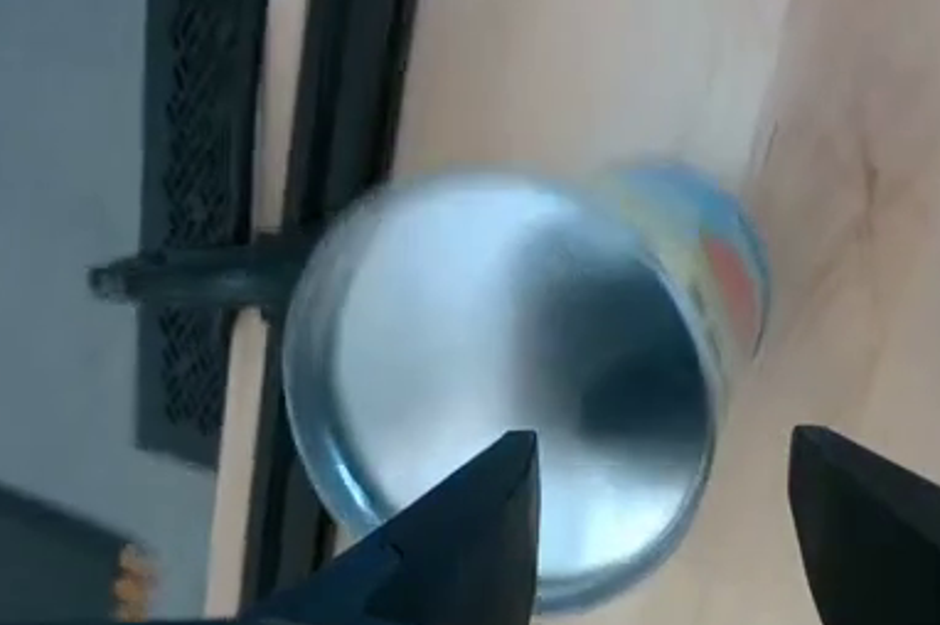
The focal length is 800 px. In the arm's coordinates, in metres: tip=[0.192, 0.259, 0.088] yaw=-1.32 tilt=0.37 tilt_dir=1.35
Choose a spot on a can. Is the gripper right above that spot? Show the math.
Can: at (517, 301)
Spot straight below the gripper: (683, 437)
Offset right in the image ≈ -0.022 m
Offset up in the image ≈ 0.021 m
Image right, in the arm's axes = (cos(yaw), sin(yaw)) = (cos(-1.32), sin(-1.32)) = (0.248, -0.969)
Image up, in the arm's axes = (-sin(yaw), cos(yaw)) = (0.969, 0.248)
Move = offset right * image right + offset up * image up = -0.022 * (0.248, -0.969) + 0.021 * (0.969, 0.248) = (0.015, 0.027) m
New position = tip + move = (0.192, 0.259) + (0.015, 0.027) = (0.207, 0.286) m
Distance to move = sqrt(0.015^2 + 0.027^2) = 0.031 m
Lined up (within 0.02 m)? 0.031 >= 0.02, so no
